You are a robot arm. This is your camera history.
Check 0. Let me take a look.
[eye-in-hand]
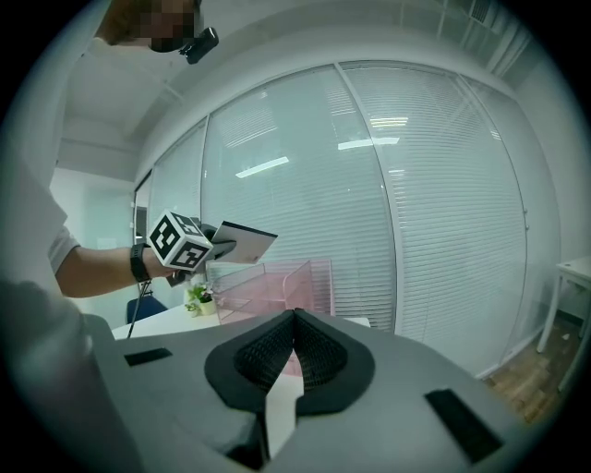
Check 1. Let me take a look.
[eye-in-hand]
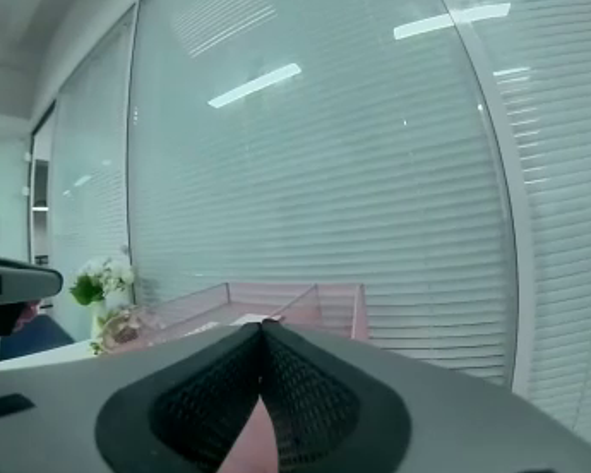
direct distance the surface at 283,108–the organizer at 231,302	478 millimetres
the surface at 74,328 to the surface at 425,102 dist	1898 millimetres
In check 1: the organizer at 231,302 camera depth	601 millimetres
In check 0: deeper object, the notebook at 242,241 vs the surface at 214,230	the notebook at 242,241
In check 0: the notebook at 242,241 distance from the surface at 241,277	196 millimetres
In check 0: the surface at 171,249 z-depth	160 millimetres
